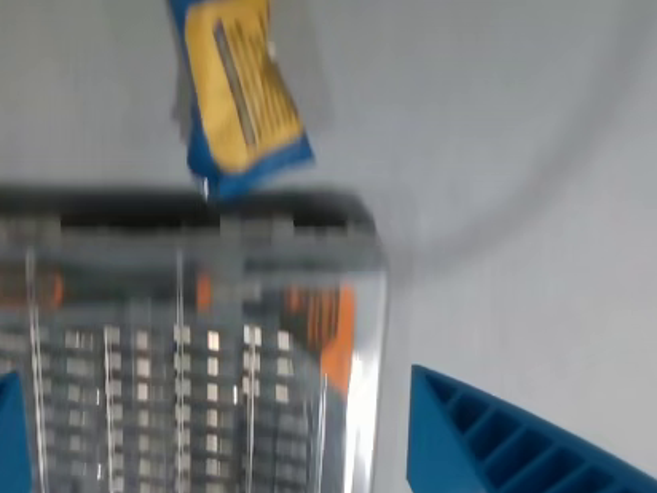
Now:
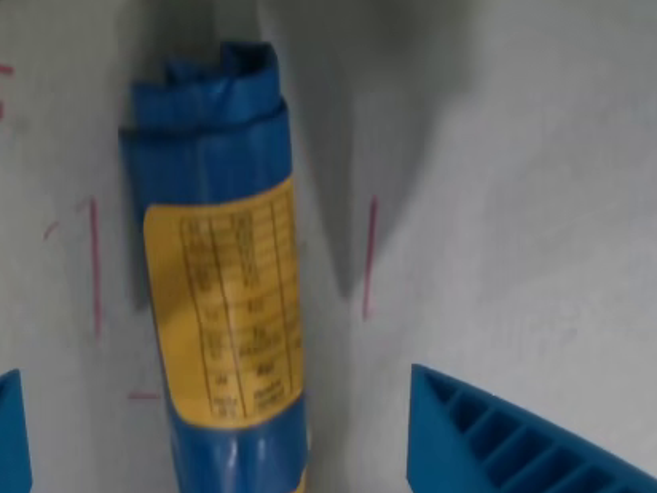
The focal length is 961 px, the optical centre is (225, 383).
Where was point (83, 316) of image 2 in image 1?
out of view
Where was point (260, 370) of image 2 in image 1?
out of view
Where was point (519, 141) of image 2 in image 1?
out of view
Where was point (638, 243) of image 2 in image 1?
out of view
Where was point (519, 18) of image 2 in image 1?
out of view
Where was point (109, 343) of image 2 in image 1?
out of view
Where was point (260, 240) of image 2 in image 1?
out of view
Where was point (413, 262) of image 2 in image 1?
out of view
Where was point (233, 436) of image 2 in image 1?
out of view
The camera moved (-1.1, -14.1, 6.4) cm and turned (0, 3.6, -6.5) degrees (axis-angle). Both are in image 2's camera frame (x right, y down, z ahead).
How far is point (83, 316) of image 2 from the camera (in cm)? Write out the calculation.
In image 1: out of view, so can't triangulate
Depth by eye ≈ 23.2 cm
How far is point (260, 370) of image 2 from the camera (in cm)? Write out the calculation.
In image 1: out of view, so can't triangulate
Depth by eye ≈ 20.3 cm
